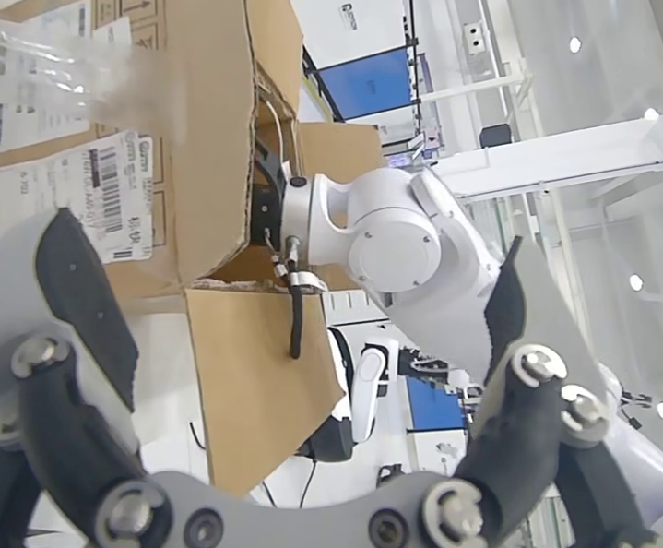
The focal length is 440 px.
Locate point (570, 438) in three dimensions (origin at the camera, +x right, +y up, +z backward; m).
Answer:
(0.042, -0.029, -0.083)

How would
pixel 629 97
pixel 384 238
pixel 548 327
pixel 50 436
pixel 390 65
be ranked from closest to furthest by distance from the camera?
pixel 50 436
pixel 548 327
pixel 384 238
pixel 390 65
pixel 629 97

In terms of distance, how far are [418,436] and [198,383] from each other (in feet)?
19.07

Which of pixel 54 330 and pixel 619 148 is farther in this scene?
pixel 619 148

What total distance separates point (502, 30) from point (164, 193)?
6905 mm

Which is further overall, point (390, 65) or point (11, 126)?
point (390, 65)

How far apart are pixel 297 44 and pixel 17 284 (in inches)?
22.04

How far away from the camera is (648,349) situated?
575.4 cm

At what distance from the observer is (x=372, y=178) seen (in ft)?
1.27

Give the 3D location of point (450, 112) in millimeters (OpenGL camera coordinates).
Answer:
(1628, 2204, -5916)

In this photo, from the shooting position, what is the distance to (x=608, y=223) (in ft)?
20.01

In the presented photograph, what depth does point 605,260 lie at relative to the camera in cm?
615.7

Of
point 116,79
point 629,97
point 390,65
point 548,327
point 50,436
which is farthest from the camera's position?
point 629,97

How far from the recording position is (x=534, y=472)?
74mm

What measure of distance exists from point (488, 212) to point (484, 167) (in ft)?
4.97

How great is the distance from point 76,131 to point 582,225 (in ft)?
22.88

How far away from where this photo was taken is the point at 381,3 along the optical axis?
3.13m

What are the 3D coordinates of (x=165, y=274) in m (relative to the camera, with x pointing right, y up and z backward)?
(-0.091, -0.001, -0.238)

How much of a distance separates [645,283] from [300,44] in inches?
253.77

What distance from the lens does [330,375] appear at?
47.8 centimetres

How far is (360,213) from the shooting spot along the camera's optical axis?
362 mm

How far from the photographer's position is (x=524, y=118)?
19.501 ft

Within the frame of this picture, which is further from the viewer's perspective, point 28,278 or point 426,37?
point 426,37
